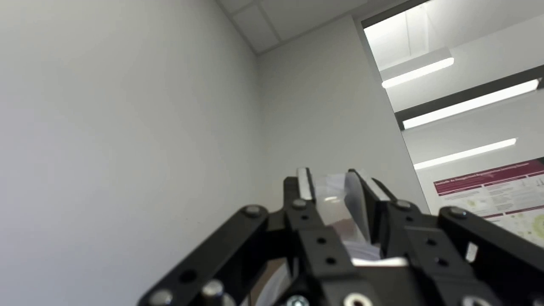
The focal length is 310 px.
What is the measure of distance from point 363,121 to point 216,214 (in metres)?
0.773

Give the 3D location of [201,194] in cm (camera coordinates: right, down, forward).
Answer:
(-21.9, 12.9, 97.6)

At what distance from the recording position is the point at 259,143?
1564mm

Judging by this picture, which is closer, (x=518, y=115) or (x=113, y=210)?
(x=113, y=210)

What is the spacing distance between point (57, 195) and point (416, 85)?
2366 millimetres

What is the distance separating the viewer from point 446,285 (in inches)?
2.98

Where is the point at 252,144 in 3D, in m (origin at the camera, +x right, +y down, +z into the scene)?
(-0.092, -0.042, 1.473)

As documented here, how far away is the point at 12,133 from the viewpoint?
46.7 cm

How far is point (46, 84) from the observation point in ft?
1.787

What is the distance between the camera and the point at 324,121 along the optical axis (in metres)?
1.469

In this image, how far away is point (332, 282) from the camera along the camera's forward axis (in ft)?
0.253

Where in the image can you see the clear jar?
(333, 204)

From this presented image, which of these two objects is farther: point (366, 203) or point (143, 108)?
point (143, 108)

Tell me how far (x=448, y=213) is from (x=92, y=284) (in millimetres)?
644

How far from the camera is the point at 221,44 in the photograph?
1.388 meters

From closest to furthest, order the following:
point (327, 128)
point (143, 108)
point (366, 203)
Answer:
point (366, 203)
point (143, 108)
point (327, 128)

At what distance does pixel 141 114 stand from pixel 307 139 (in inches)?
33.51

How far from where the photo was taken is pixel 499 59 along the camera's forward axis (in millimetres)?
2171
